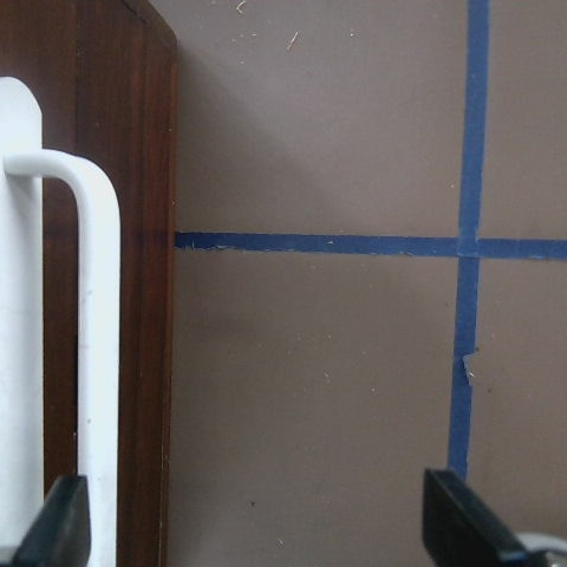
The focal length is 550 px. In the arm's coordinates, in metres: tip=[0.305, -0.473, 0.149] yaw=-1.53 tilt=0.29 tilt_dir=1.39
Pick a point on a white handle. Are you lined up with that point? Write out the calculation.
White handle: at (13, 162)
Going straight down, the gripper lands at: (310, 380)
Offset right in the picture ≈ -0.066 m
Offset up in the picture ≈ 0.096 m
Picture right, in the arm's axes = (cos(yaw), sin(yaw)) = (cos(-1.53), sin(-1.53)) = (0.041, -0.999)
Picture up, in the arm's axes = (-sin(yaw), cos(yaw)) = (0.999, 0.041)
Move = offset right × picture right + offset up × picture up = -0.066 × (0.041, -0.999) + 0.096 × (0.999, 0.041) = (0.093, 0.070) m
New position = tip + move = (0.305, -0.473) + (0.093, 0.070) = (0.398, -0.403) m
Length of the move = √(0.093² + 0.070²) = 0.116 m
Lined up (within 0.02 m)? 0.116 ≥ 0.02, so no
